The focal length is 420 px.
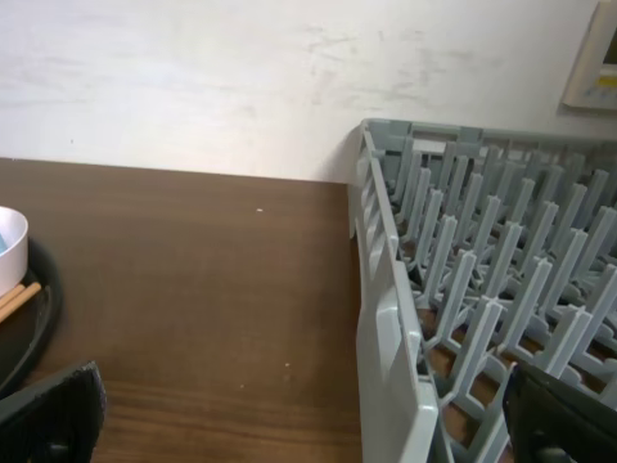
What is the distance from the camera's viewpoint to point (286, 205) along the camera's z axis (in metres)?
0.556

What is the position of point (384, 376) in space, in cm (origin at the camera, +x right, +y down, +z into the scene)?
(4.4, 8.3, 23.9)

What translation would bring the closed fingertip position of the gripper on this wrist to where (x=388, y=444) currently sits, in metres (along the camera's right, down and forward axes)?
(0.043, 0.073, 0.116)

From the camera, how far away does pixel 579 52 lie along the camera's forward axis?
1.783 ft

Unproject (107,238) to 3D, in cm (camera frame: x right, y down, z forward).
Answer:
(-22.1, 0.8, 45.2)

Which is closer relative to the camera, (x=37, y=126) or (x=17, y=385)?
(x=17, y=385)

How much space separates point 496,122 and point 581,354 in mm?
352

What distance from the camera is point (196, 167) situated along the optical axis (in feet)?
2.035

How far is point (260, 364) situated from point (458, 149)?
42.3 cm

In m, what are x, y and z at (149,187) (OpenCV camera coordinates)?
(-0.218, -0.061, 0.568)

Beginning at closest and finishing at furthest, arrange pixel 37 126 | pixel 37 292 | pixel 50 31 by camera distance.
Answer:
pixel 37 292 → pixel 50 31 → pixel 37 126

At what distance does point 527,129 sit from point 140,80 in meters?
0.543

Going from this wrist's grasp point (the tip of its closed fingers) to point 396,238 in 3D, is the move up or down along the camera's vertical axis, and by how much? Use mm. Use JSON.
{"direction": "up", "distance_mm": 29}

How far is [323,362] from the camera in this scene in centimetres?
32.9

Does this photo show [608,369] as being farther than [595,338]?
No

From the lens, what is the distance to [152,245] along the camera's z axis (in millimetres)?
448

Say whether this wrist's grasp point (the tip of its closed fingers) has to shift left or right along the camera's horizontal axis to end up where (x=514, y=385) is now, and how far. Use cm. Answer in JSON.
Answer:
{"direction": "right", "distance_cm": 4.8}

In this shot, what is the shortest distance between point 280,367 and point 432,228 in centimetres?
21.2

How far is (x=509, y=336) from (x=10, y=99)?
68.0 centimetres

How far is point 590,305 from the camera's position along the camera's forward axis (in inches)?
12.57

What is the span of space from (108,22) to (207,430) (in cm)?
50.7

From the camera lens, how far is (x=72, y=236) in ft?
1.473

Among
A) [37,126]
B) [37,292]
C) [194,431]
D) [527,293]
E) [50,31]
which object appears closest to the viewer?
[194,431]

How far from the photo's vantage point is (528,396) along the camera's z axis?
0.087 m

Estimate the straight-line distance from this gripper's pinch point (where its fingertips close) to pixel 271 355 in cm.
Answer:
24.4

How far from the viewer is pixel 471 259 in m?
0.300

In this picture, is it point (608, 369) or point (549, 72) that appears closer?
point (608, 369)
